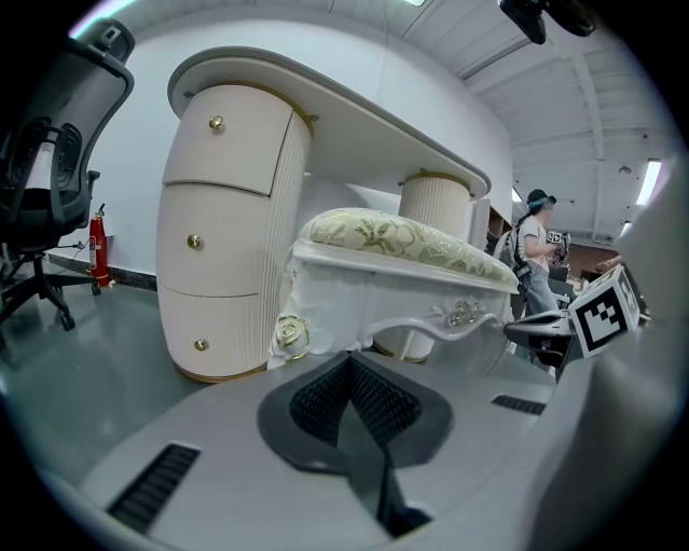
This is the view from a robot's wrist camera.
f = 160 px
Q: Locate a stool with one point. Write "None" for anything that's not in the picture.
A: [399, 243]
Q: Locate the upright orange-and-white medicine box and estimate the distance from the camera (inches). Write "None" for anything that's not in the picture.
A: None
